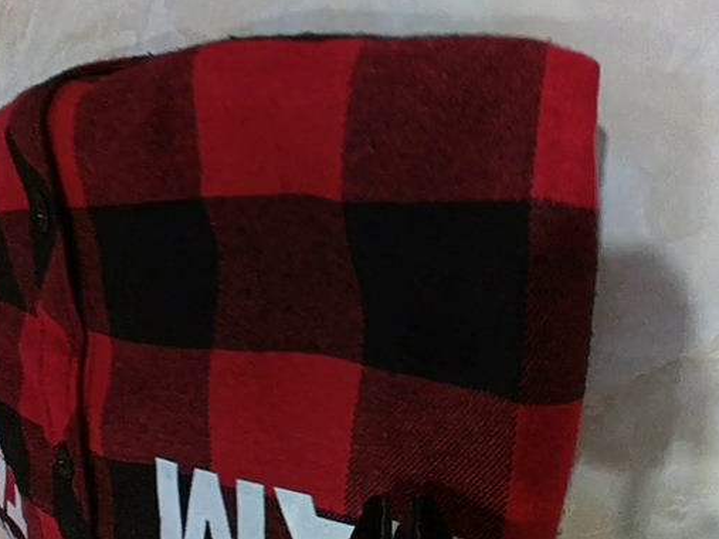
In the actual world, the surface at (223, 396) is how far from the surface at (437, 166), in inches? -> Best guess: 3.0 in.
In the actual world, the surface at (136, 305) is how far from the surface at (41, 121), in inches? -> Best guess: 2.4 in.
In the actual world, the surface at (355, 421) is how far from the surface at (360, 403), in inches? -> Best guess: 0.2 in.
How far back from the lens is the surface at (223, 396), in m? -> The camera is 0.117 m from the surface at (223, 396).
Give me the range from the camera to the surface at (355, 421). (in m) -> Roughly 0.106 m.
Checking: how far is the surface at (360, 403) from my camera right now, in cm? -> I'd estimate 10.6 cm.
